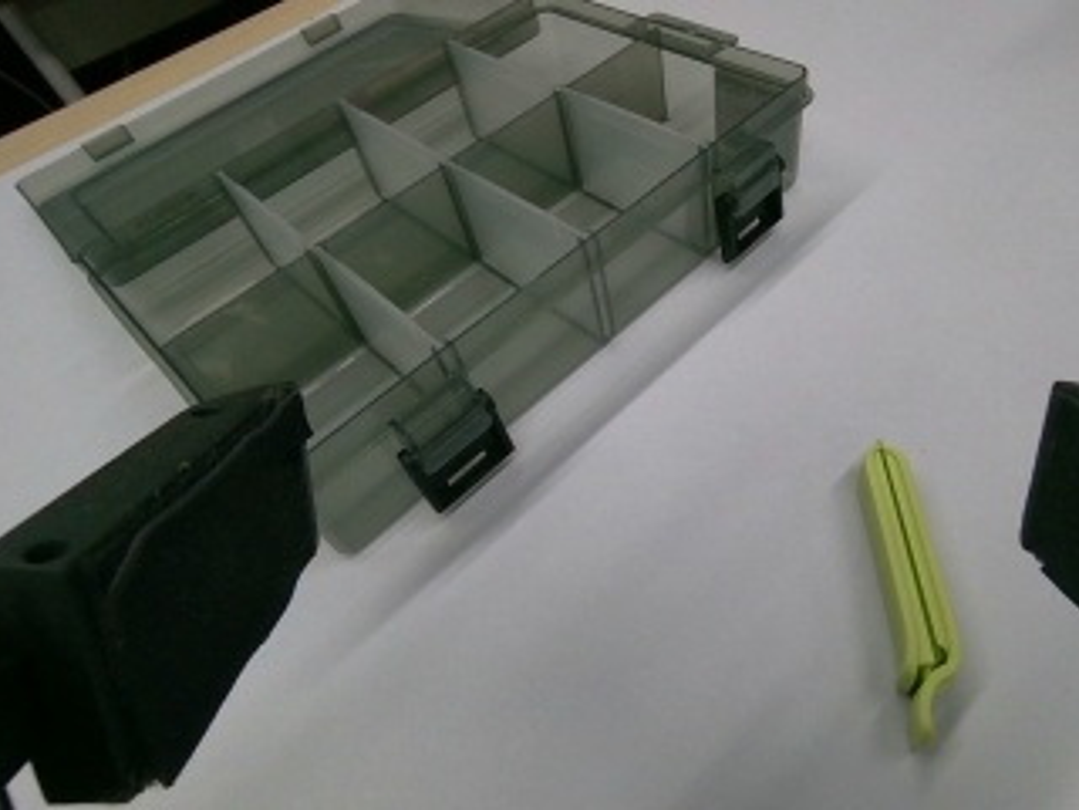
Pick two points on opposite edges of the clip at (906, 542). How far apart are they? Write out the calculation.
True span: about 5.6 cm
Edges: (887, 444), (936, 699)
Span in the image = sqrt((936 - 887)^2 + (699 - 444)^2) = 260 px
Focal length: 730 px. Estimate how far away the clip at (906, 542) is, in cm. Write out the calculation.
Depth = focal length * true span / span in the image = 730 * 5.6 / 260 = 15.7 cm
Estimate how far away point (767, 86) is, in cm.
23.5
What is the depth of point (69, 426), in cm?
23.1
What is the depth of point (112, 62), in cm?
132.6
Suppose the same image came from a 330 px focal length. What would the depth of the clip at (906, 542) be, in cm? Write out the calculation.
Depth = focal length * true span / span in the image = 330 * 5.6 / 260 = 7.1 cm
